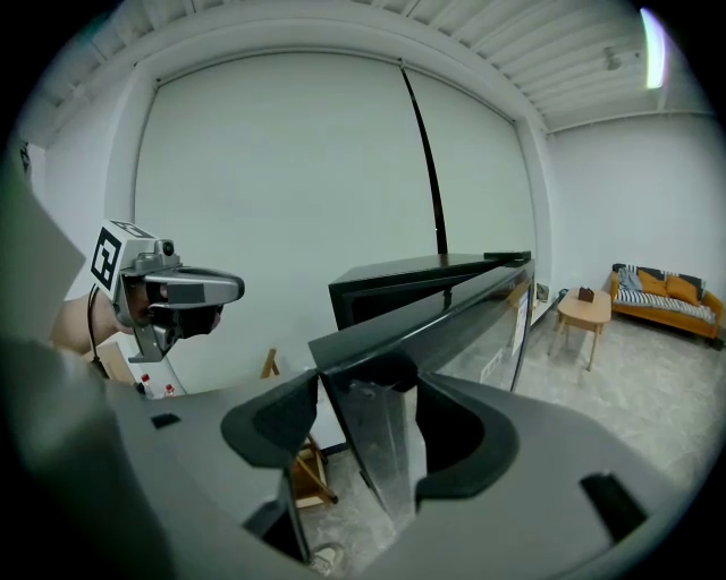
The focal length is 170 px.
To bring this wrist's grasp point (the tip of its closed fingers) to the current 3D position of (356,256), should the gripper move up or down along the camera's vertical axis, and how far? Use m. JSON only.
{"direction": "up", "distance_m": 0.233}

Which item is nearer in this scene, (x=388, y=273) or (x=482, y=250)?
(x=388, y=273)

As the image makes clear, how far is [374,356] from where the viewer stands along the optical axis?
81 millimetres

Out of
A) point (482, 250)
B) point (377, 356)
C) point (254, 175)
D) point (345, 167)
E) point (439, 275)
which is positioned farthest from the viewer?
point (482, 250)

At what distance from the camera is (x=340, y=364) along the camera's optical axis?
0.248 feet

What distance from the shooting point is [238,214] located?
662 millimetres

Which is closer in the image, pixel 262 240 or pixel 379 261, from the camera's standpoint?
pixel 262 240

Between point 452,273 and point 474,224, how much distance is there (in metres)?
1.184

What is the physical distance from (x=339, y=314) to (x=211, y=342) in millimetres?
844

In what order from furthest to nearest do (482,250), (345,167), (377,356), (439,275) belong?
(482,250) > (345,167) > (439,275) > (377,356)

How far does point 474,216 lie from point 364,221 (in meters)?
0.899

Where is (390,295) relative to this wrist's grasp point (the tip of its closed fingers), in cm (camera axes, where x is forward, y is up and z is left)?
(21.1, 4.4, -5.4)

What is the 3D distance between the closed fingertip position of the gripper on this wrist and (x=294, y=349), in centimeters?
86.3

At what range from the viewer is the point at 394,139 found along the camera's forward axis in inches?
33.42

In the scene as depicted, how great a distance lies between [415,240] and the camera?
1.018 m

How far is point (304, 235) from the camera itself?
2.597 ft

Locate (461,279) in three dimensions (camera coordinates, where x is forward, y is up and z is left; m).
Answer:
(0.295, 0.021, -0.178)

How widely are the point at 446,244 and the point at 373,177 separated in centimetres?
62.6

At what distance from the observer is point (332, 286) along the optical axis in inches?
12.35

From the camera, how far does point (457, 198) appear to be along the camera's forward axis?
1.049 meters

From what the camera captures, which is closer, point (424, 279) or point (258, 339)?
point (424, 279)

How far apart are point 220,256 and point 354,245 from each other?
67.1 centimetres

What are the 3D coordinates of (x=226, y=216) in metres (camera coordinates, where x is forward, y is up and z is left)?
(0.642, 0.347, 0.657)

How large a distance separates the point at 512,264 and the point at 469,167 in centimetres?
142.0

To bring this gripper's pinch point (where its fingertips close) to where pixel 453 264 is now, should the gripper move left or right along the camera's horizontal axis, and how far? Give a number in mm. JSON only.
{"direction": "right", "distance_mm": 168}

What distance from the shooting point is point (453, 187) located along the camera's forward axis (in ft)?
3.349

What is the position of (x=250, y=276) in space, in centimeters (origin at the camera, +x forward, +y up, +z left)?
(72.6, 6.3, 55.0)
